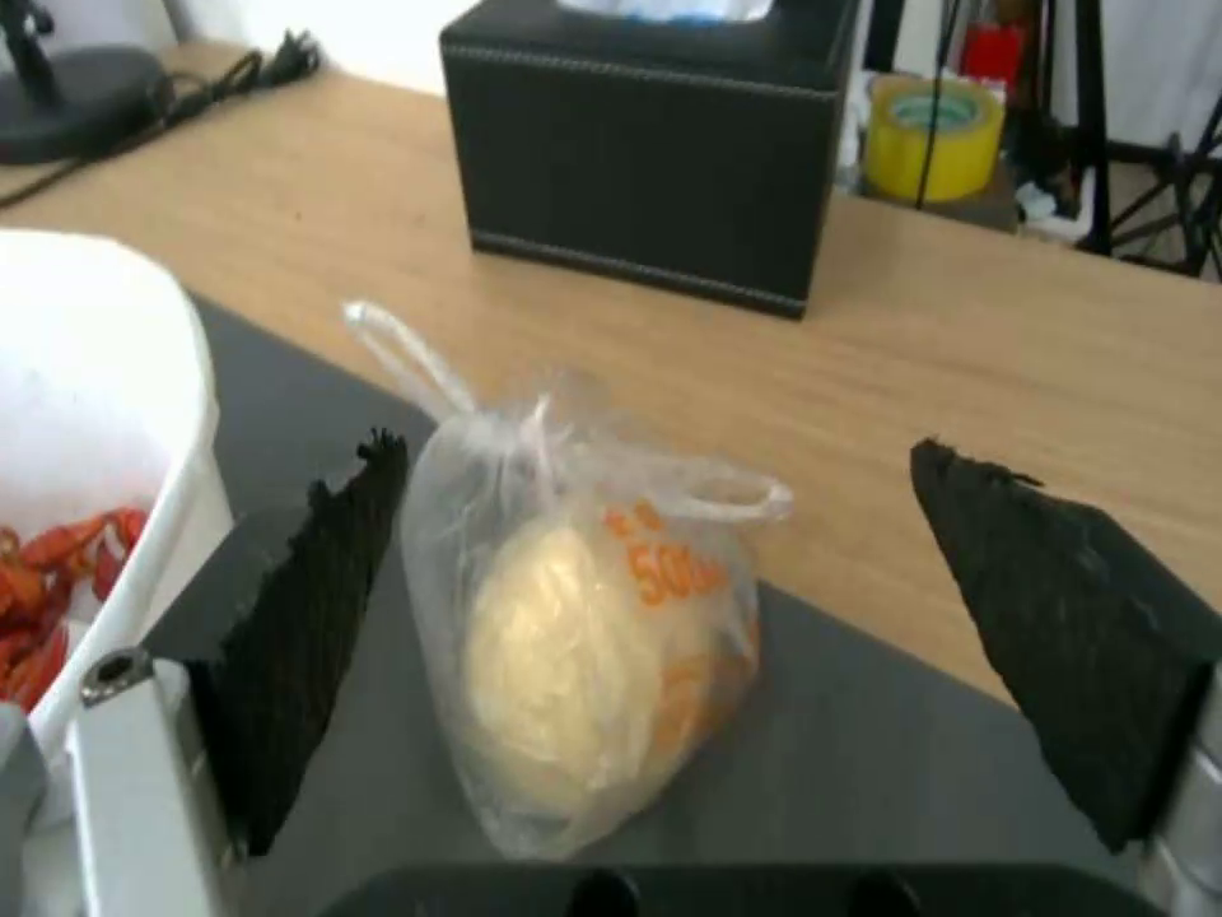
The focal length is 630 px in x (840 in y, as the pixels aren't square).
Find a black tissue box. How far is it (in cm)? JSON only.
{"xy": [648, 140], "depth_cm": 30.6}
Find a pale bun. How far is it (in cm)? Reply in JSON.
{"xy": [587, 638], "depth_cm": 16.9}
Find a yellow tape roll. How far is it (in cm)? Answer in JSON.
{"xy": [945, 136], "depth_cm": 60.2}
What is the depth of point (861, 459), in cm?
26.8
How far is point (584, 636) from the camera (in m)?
0.170
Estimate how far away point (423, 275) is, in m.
0.366
